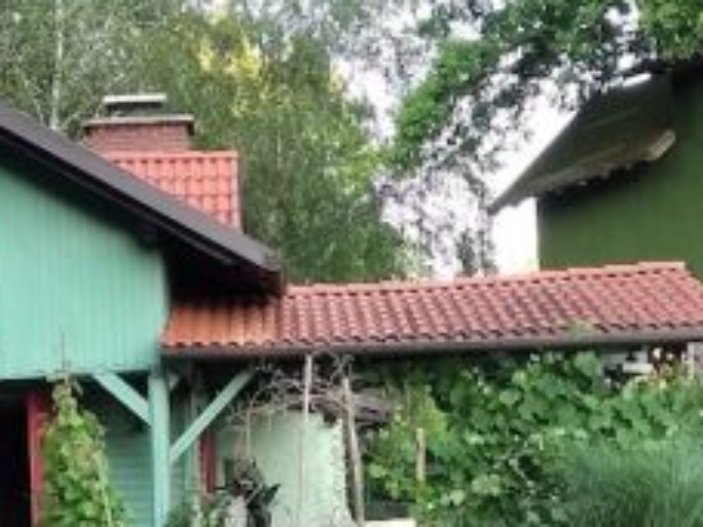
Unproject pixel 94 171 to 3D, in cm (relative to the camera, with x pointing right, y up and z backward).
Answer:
(-217, 78, -1652)

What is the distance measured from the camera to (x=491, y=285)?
18568 mm

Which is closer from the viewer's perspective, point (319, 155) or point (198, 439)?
point (198, 439)

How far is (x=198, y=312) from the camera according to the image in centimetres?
1785

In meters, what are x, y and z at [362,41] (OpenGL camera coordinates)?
(0.17, 3.57, -31.40)

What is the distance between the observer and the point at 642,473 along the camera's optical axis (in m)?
13.5

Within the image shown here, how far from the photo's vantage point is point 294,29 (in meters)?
31.2

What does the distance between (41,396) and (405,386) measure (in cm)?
334

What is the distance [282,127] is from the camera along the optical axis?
29958mm

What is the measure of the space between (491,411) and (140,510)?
10.9 feet

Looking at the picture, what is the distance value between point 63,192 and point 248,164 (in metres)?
12.8

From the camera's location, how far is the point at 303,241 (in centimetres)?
3047

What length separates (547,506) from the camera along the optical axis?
14.9 m

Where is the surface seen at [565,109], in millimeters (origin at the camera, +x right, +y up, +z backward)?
(2921, 2102, -26683)

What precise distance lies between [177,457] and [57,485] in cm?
205

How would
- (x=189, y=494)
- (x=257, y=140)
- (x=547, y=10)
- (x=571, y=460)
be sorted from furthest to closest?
(x=257, y=140), (x=547, y=10), (x=189, y=494), (x=571, y=460)

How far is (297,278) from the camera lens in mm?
30989

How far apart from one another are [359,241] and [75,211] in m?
13.8

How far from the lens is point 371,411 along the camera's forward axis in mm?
19731

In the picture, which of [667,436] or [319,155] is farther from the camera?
[319,155]

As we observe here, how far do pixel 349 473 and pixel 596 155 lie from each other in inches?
408

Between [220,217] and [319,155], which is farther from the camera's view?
[319,155]

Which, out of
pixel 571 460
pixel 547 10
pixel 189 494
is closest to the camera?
pixel 571 460
